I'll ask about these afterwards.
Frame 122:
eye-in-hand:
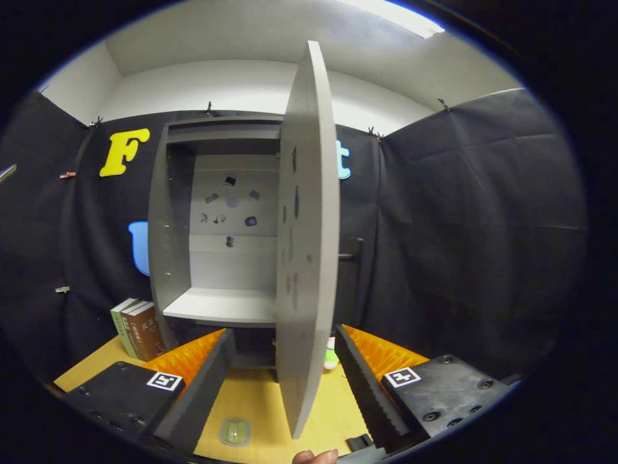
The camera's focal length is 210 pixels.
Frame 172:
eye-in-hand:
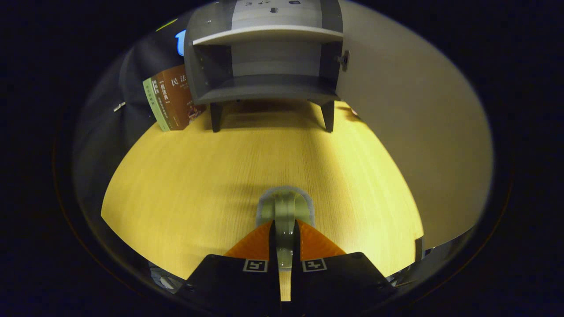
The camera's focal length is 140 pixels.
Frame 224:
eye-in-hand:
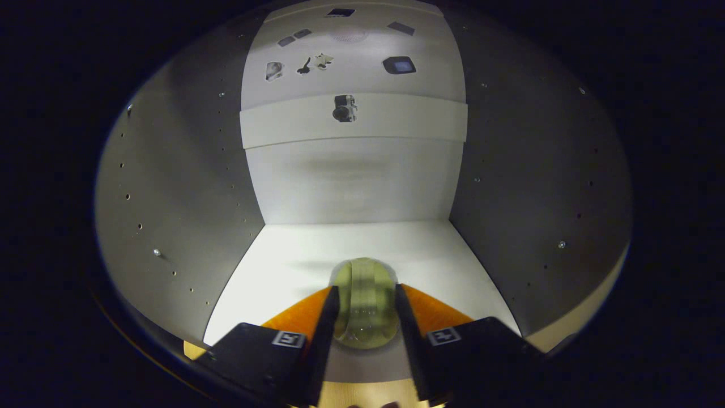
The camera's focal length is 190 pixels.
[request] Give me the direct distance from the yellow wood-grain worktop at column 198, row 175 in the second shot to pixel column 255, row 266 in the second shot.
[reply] About 29.9 centimeters apart.
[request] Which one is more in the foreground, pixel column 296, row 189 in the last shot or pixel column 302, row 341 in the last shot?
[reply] Pixel column 302, row 341 in the last shot is nearer.
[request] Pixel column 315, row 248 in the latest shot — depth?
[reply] Estimated at 26.5 centimeters.
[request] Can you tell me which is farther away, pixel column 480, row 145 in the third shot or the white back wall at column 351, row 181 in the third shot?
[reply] I think the white back wall at column 351, row 181 in the third shot.
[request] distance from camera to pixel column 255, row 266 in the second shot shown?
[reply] Estimated at 6.1 centimeters.
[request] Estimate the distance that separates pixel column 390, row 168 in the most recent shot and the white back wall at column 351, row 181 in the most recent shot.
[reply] 6.3 centimeters
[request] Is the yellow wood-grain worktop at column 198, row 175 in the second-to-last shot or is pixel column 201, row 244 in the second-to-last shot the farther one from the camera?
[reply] That would be the yellow wood-grain worktop at column 198, row 175 in the second-to-last shot.
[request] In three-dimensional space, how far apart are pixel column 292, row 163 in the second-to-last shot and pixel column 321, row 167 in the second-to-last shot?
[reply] About 6.6 centimeters.
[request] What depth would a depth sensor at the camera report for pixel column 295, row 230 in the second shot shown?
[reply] Roughly 12.0 centimeters.
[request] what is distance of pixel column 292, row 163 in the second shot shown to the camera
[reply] Roughly 32.3 centimeters from the viewpoint.
